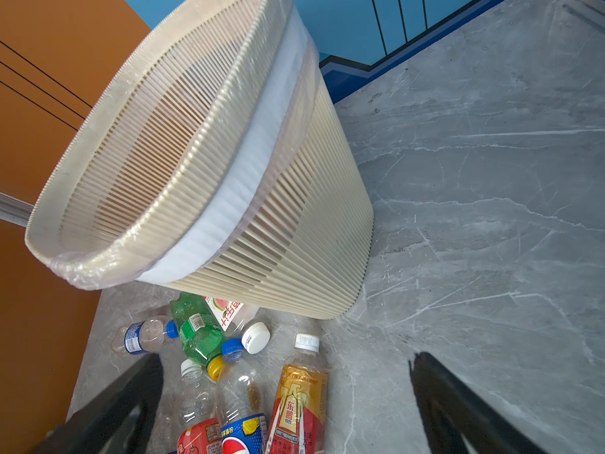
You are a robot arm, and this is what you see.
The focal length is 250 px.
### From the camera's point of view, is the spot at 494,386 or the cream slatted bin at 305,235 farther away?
spot at 494,386

